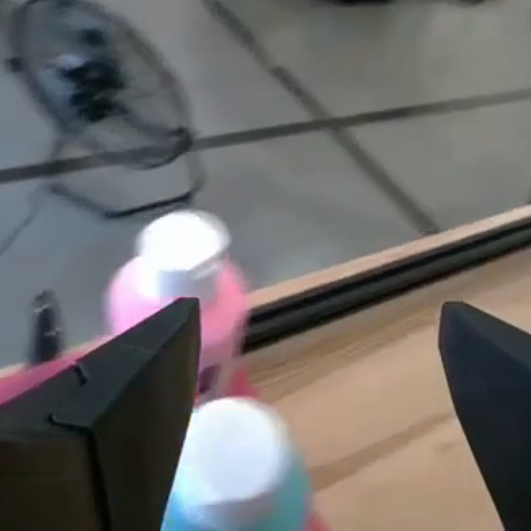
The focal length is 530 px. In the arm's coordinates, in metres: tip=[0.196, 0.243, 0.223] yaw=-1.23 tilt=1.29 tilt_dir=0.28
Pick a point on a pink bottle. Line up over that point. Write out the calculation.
Pink bottle: pixel (182, 267)
Spot straight below the gripper: (286, 454)
Error right in the image ≈ -0.036 m
Error up in the image ≈ 0.056 m
Image right, in the arm's axes = (cos(yaw), sin(yaw)) = (cos(-1.23), sin(-1.23)) = (0.334, -0.942)
Image up, in the arm's axes = (-sin(yaw), cos(yaw)) = (0.942, 0.334)
Move = error right × image right + error up × image up = -0.036 × (0.334, -0.942) + 0.056 × (0.942, 0.334) = (0.041, 0.053) m
Goal = tip + move = (0.196, 0.243) + (0.041, 0.053) = (0.237, 0.296) m
Length of the move = √(0.041² + 0.053²) = 0.067 m
Lined up to begin with (within 0.02 m)? 0.067 ≥ 0.02, so no
